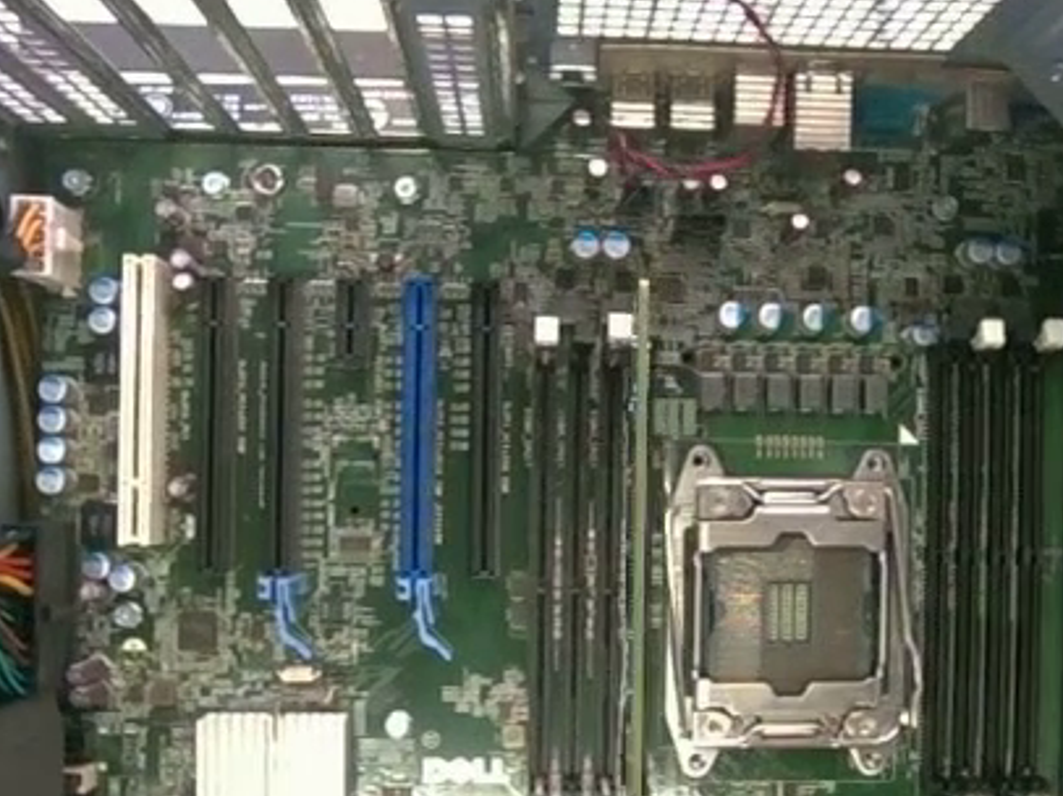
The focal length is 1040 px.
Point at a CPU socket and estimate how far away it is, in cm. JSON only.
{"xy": [789, 650], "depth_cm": 32.3}
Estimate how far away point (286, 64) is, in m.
0.258
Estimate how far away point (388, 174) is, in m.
0.320
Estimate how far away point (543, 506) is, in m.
0.320
